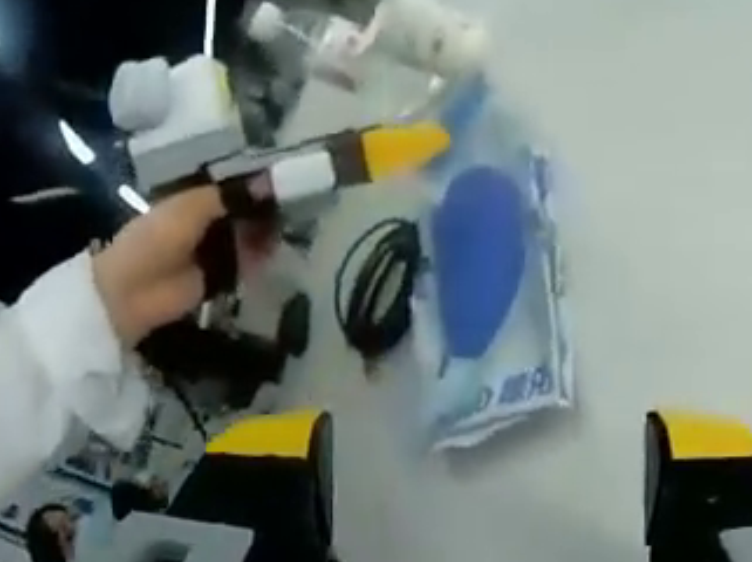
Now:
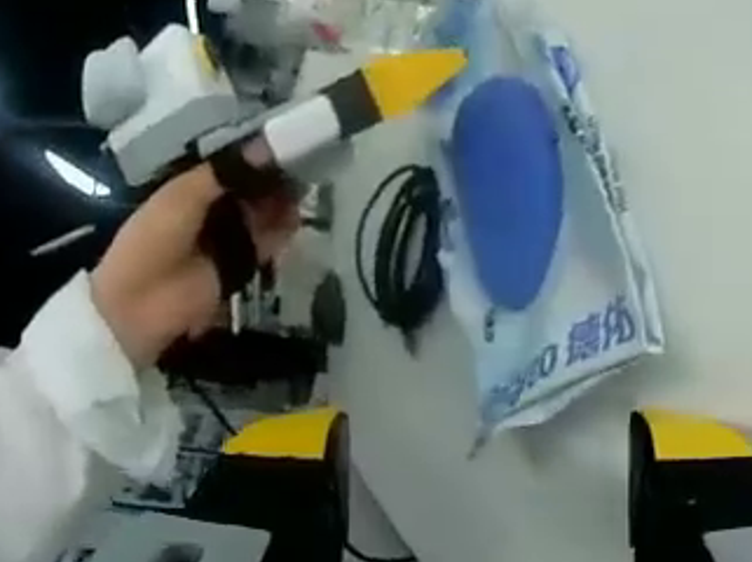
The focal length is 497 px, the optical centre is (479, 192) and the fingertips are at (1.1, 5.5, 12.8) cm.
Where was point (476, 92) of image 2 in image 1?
[466, 174]
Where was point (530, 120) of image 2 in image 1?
[506, 208]
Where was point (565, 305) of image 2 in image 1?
[506, 360]
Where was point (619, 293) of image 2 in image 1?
[545, 359]
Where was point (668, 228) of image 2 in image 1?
[596, 318]
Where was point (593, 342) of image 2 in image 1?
[520, 392]
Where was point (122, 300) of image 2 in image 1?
[121, 289]
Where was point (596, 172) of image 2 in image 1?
[546, 264]
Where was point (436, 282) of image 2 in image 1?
[404, 321]
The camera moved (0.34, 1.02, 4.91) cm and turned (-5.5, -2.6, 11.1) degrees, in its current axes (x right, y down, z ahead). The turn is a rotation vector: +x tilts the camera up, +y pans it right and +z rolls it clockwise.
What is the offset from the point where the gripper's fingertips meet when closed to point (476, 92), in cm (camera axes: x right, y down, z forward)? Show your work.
Match in image 1: (466, 174)
Lens distortion: small
Corrected for the turn = (466, 174) rotated by (5.5, 2.6, -11.1) degrees = (481, 127)
Disparity in y = 127 - 92 = 35 px
Pixels from centre = 127 - 192 = -65 px
Depth = (focal length · move down - pixels from centre · move ahead) / disparity = (497 · 1.02 - (-65) · 4.91) / 35 = (506.94 - (-319.15)) / 35 = 826.09 / 35 = 23.6 cm
Right of the camera = (x - centre x) · depth / focal length = (476 - 479) · 23.6 / 497 = -0.1 cm
Down from the camera = (y - centre y) · depth / focal length = (92 - 192) · 23.6 / 497 = -4.7 cm
Offset = (right, down, depth) - fingertips = (-0.1, -4.7, 23.6) - (1.1, 5.5, 12.8) = (-1.2, -10.2, 10.8) cm
Between the fingers? no
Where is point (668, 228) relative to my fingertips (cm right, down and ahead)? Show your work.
Match in image 1: (596, 318)
Lens distortion: too large to triangulate
Estimated depth ≈ 13.7 cm
Right of the camera ≈ 5.5 cm
Down from the camera ≈ 1.0 cm
Offset = (right, down, depth) - fingertips = (5.5, 1.0, 13.7) - (1.1, 5.5, 12.8) = (4.4, -4.5, 0.9) cm
Between the fingers? no
